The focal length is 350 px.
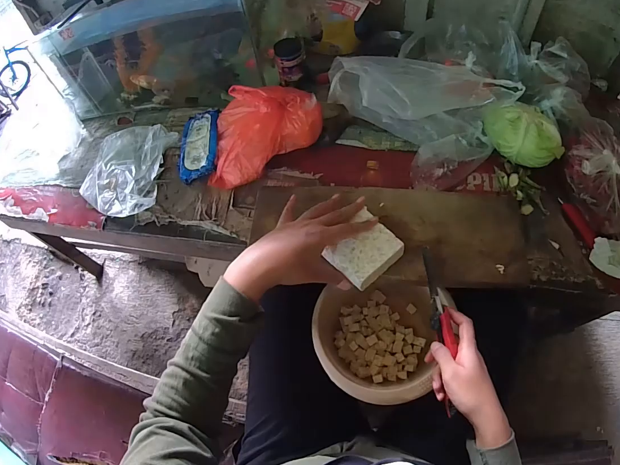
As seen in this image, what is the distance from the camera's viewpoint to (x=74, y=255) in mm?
1164

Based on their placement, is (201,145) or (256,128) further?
(201,145)

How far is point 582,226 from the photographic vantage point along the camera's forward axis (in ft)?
1.540

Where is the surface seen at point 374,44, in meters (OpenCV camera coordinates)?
(0.145, -0.471, 0.759)

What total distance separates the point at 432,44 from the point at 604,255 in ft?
1.884

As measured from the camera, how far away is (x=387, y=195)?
1.726 ft

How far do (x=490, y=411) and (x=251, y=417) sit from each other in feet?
1.195

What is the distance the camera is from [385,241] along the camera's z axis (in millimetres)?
454

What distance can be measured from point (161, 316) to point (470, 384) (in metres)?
1.187

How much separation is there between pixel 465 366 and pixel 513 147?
377 mm

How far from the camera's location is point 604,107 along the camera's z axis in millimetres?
622

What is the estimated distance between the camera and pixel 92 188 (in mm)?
636

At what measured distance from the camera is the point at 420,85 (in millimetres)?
523

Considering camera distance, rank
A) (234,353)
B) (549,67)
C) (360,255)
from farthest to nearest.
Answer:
1. (549,67)
2. (360,255)
3. (234,353)

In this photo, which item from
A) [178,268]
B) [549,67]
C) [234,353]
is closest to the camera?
[234,353]

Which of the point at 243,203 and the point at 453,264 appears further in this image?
the point at 243,203

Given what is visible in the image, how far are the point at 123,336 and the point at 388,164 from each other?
4.000 feet

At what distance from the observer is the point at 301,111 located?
1.755 feet

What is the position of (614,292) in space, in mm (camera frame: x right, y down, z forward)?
(540, 93, 433)

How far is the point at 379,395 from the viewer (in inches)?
17.49

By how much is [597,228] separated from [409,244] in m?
0.358

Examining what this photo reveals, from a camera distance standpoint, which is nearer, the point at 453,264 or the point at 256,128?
the point at 453,264

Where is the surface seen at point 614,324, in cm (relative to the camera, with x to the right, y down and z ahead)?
(122.1, 34.4, 95.2)
